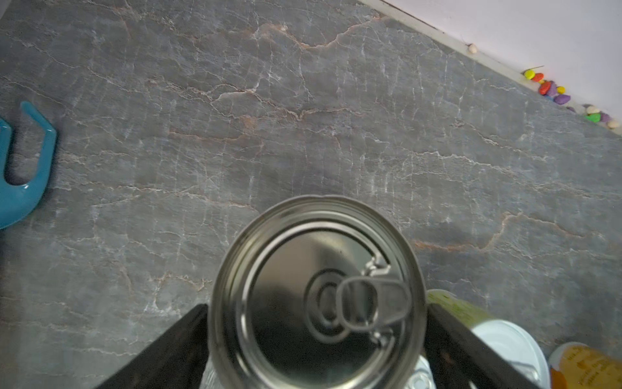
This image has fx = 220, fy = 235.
Tell me the sideways distance I'd have to cover to line up with the blue-labelled can at pixel column 316, row 296. (Unit: cm) Return JSON. Count right as positive.
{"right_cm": 0.1}

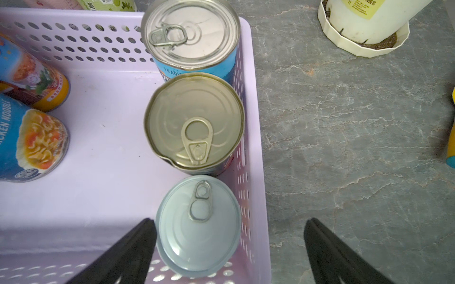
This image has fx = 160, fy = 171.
Tell me the sideways distance I'd have to cover to line up with the short pale-lidded tin at pixel column 199, row 226. (Unit: cm) Return JSON. Positive means right.
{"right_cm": -2.5}

